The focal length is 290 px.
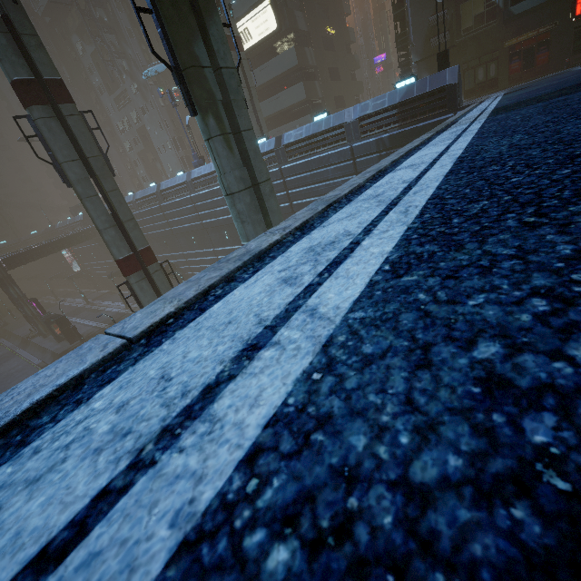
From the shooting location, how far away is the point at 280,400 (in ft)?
2.20

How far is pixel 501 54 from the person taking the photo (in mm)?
22094

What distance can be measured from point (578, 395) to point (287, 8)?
3808cm

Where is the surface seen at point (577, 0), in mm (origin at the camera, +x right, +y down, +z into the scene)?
(18730, -18908, 18938)

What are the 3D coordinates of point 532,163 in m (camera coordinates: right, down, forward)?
(1.48, -0.78, 1.78)

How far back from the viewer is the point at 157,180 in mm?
56406

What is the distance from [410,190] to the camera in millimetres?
2123

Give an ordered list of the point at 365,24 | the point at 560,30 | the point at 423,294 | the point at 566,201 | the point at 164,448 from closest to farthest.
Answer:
the point at 164,448
the point at 423,294
the point at 566,201
the point at 560,30
the point at 365,24

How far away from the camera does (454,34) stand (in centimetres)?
2206

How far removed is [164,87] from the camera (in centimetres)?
4819

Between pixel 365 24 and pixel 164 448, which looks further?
pixel 365 24

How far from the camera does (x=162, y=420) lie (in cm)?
73

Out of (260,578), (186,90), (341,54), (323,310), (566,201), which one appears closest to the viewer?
(260,578)

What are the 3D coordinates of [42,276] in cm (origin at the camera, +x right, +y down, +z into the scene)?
(-6341, -359, 7419)

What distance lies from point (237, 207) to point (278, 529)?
33.7 ft

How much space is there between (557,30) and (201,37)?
1035 inches

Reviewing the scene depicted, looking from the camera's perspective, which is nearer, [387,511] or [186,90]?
[387,511]

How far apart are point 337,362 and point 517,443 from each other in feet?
1.21

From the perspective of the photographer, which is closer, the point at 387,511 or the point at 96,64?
the point at 387,511

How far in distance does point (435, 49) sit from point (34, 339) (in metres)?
59.0

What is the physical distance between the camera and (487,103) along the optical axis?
10461 mm

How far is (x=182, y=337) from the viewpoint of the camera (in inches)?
46.4

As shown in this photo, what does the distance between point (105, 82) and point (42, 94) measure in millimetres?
47820
